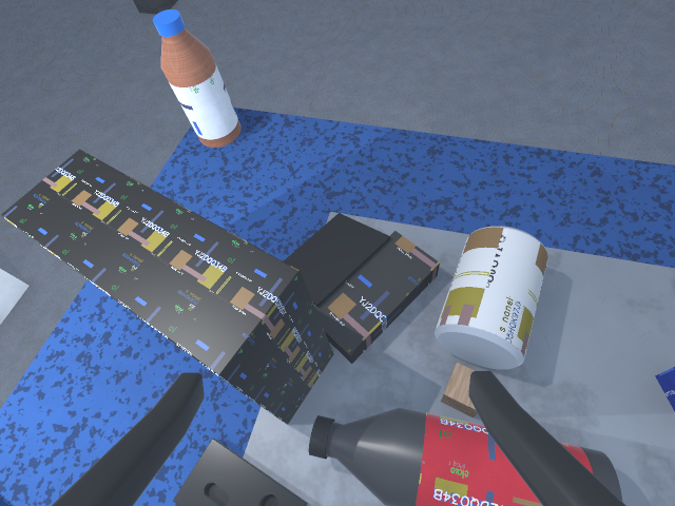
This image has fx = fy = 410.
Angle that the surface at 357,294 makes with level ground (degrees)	0
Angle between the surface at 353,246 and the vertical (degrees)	69
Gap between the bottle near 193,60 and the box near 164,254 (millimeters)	174
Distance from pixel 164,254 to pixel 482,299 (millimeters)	243
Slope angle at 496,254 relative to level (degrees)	14
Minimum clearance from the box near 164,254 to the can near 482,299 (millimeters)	94
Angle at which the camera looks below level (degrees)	58
